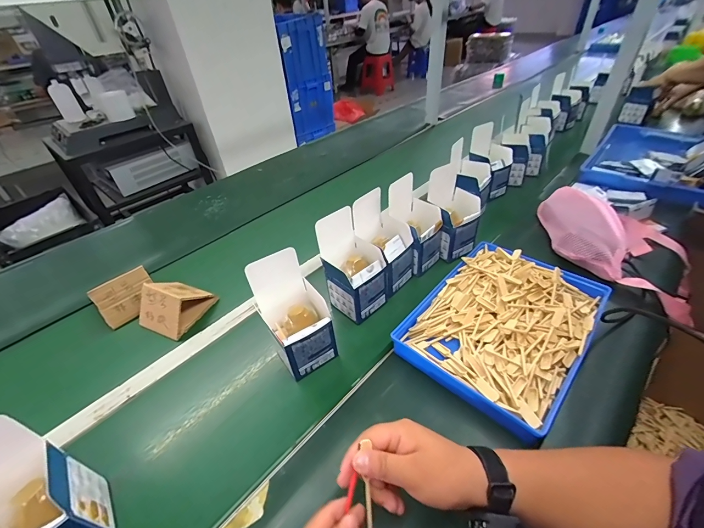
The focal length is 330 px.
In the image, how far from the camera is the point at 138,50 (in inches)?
68.53

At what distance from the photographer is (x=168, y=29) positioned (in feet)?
5.67

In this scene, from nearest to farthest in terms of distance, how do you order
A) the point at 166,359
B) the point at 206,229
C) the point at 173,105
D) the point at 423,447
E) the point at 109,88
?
the point at 423,447, the point at 166,359, the point at 206,229, the point at 109,88, the point at 173,105

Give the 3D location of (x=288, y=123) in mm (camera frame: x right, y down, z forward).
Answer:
(-464, -1018, 2359)

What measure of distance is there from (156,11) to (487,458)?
7.719 feet

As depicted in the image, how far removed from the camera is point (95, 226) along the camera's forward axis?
1807 mm

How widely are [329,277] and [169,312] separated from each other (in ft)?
1.01

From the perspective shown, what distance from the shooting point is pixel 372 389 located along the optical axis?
1.615 feet

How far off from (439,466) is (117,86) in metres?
2.29

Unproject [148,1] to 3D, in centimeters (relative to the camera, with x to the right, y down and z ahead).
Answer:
(-106.0, -136.9, 169.4)

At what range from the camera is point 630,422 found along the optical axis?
1.953ft

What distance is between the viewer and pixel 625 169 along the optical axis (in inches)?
32.13

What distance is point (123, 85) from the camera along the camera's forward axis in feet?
5.82

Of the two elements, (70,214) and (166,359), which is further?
(70,214)

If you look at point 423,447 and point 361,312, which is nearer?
point 423,447

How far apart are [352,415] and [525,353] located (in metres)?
0.27

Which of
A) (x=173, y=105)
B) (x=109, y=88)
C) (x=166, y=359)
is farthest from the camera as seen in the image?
(x=173, y=105)

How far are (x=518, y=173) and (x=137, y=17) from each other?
6.977ft

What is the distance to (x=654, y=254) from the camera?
2.077 feet

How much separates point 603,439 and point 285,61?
8.045 feet

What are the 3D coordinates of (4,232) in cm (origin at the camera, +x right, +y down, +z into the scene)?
(-203.4, -18.5, 190.1)

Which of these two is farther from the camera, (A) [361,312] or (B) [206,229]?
(B) [206,229]

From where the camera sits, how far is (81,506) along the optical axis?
13.71 inches
